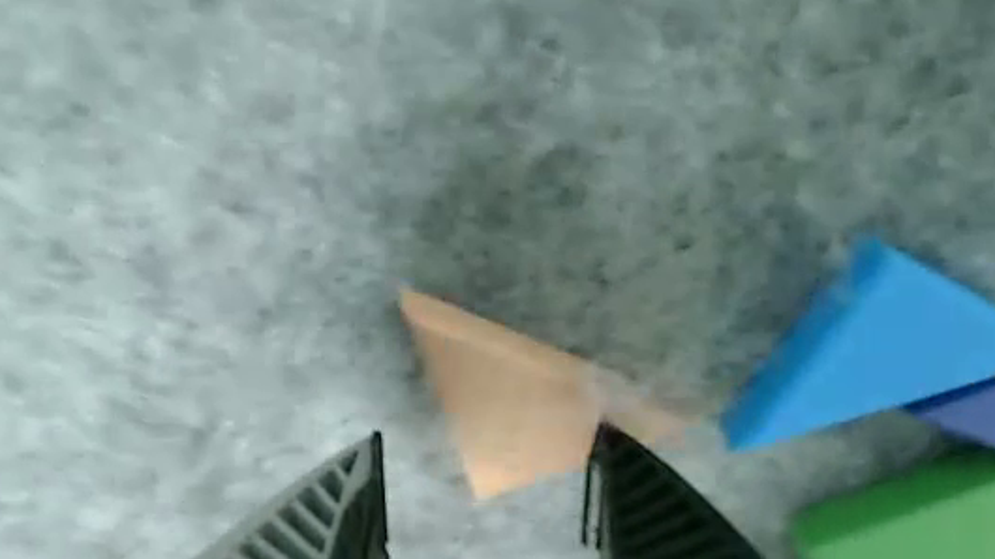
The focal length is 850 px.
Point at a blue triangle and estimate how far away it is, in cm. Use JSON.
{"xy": [894, 334], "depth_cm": 11.1}
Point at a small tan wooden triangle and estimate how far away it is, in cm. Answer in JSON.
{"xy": [526, 404], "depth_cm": 11.9}
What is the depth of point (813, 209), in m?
0.112
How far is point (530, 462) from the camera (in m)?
0.124
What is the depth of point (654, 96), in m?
0.104
